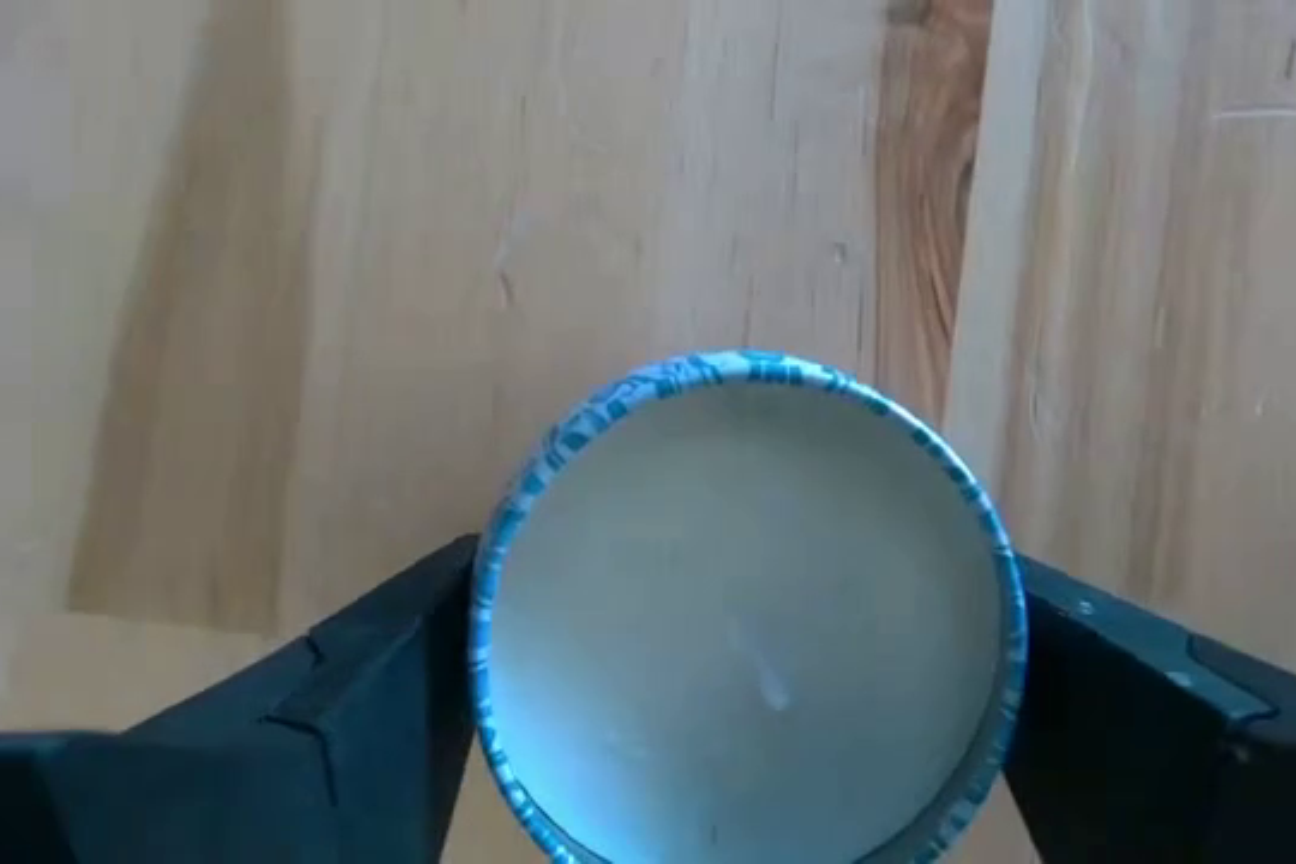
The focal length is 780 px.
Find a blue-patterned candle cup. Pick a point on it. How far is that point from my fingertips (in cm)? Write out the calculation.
Where the fingertips would meet: pixel (738, 566), depth ≈ 10.9 cm
Blue-patterned candle cup: pixel (750, 639), depth ≈ 8.4 cm
Forward = object depth − fingertip depth = 8.4 − 10.9 = -2.5 cm
Right of the fingertips ≈ -0.1 cm
Down from the fingertips ≈ 0.4 cm
Distance = √(forward² + right² + down²) = √((-2.5)² + (-0.1)² + 0.4²) = 2.5 cm
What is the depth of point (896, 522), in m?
0.082
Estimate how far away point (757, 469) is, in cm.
8.1
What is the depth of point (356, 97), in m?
0.108
